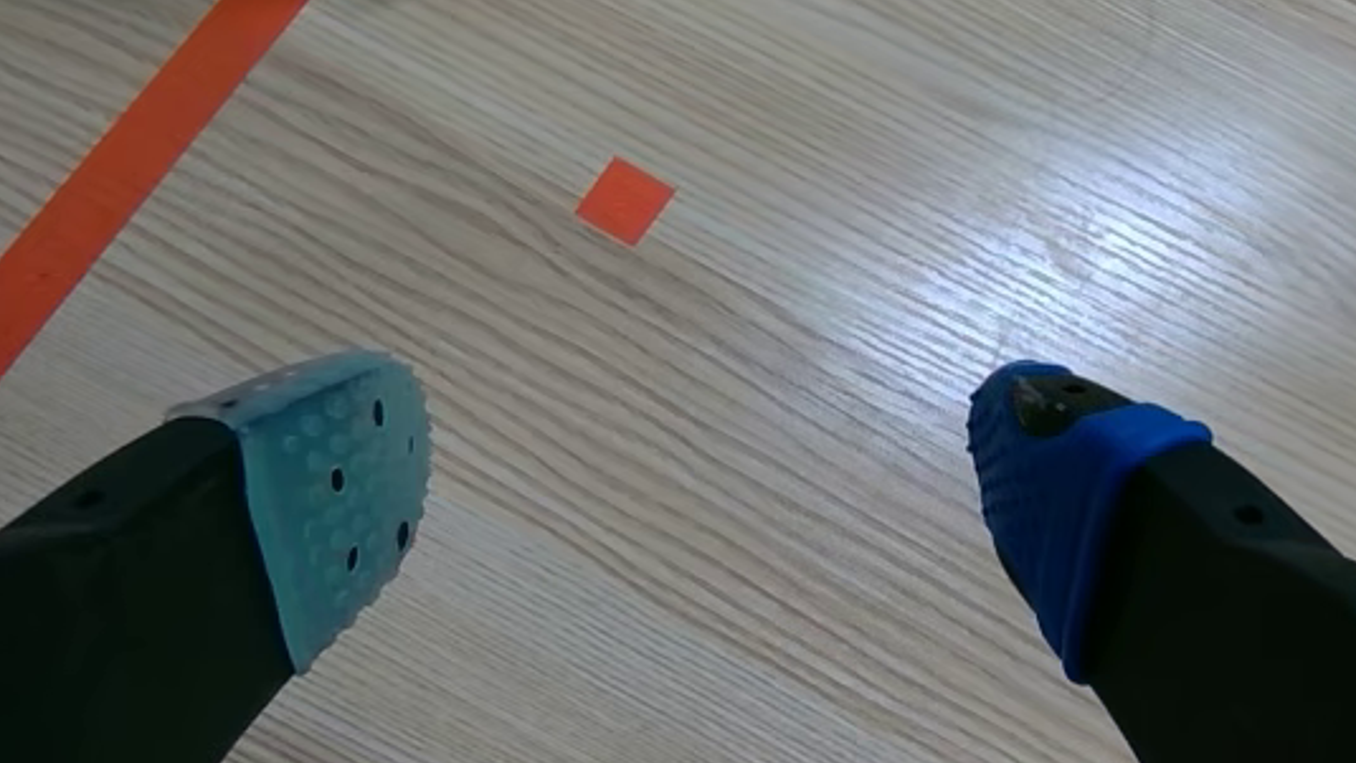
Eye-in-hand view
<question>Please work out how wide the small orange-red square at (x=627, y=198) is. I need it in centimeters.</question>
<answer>1.8 centimeters</answer>
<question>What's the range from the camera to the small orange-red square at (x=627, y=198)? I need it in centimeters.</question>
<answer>27.2 centimeters</answer>
